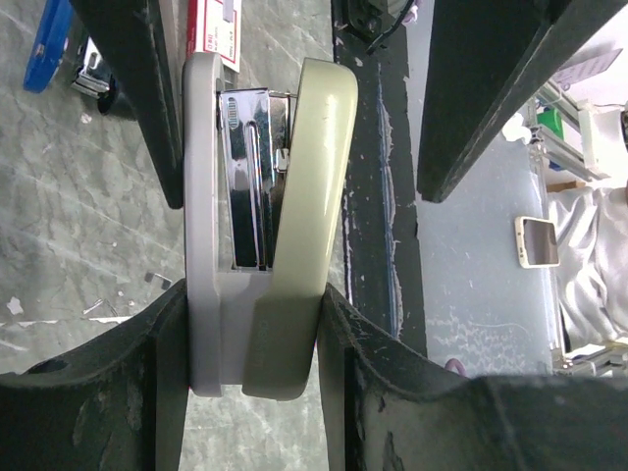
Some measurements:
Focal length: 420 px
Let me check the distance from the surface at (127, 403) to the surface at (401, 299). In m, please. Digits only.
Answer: 0.38
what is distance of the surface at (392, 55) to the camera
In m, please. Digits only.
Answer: 0.48
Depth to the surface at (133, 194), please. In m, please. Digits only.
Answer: 0.25
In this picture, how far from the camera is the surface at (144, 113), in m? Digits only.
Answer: 0.10
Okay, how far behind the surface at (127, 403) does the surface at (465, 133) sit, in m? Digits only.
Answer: 0.06
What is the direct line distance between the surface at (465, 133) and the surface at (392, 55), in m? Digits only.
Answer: 0.39
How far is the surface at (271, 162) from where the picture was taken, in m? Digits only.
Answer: 0.12
